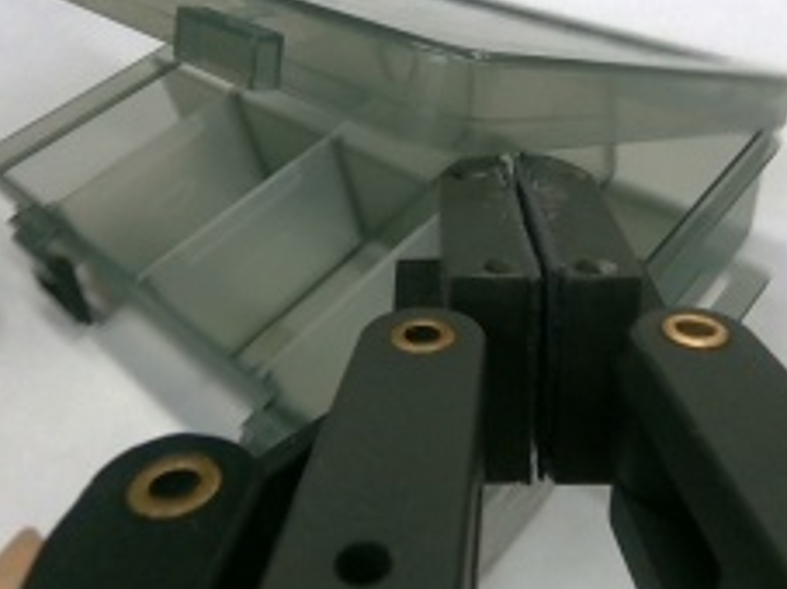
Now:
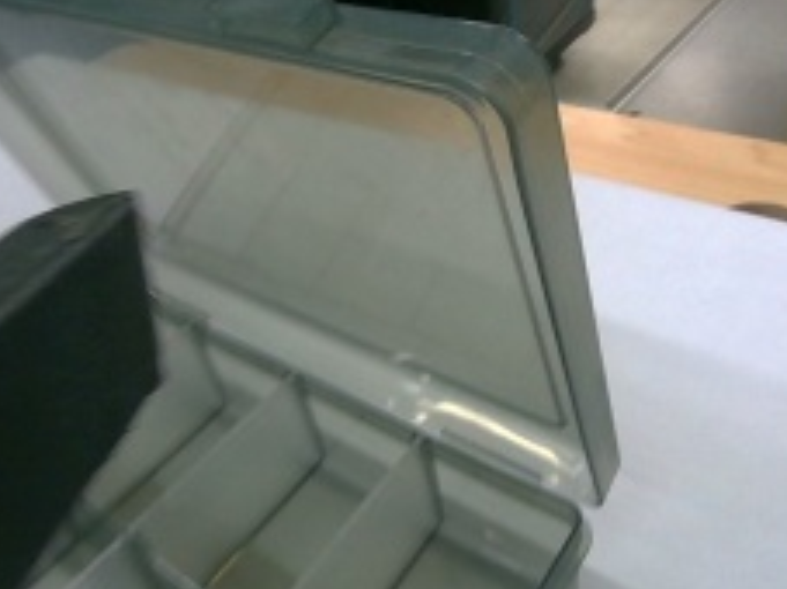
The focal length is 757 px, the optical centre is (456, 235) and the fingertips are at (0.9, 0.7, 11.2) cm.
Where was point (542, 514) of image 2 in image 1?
[718, 135]
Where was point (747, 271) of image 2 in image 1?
out of view
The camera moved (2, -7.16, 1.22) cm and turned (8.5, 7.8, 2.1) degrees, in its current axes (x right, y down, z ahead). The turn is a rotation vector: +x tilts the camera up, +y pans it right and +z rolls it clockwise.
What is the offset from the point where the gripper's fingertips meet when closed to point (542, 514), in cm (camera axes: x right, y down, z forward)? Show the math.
Match in image 1: (718, 135)
Lens distortion: small
Corrected for the turn = (718, 135) rotated by (-8.5, -7.8, -2.1) degrees = (604, 242)
Shift in y = 242 - 514 = -272 px
Pixels from centre = 242 - 235 = 7 px
Depth = (focal length · move down - pixels from centre · move ahead) / shift = (757 · (-7.16) - 7 · 1.22) / (-272) = (-5420.12 - 8.54) / (-272) = -5428.66 / (-272) = 20.0 cm
Right of the camera = (x - centre x) · depth / focal length = (542 - 456) · 20.0 / 757 = 2.3 cm
Down from the camera = (y - centre y) · depth / focal length = (514 - 235) · 20.0 / 757 = 7.4 cm
Offset = (right, down, depth) - fingertips = (2.3, 7.4, 20.0) - (0.9, 0.7, 11.2) = (1.4, 6.7, 8.8) cm
Between the fingers? no
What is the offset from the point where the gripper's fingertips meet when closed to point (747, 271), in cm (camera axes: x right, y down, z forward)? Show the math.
Match in image 1: out of view, so can't triangulate
Depth ≈ 31.0 cm
Right of the camera = (x - centre x) · depth / focal length = (747 - 456) · 31.0 / 757 = 11.9 cm
Down from the camera = (y - centre y) · depth / focal length = (271 - 235) · 31.0 / 757 = 1.5 cm
Offset = (right, down, depth) - fingertips = (11.9, 1.5, 31.0) - (0.9, 0.7, 11.2) = (11.0, 0.8, 19.8) cm
Between the fingers? no
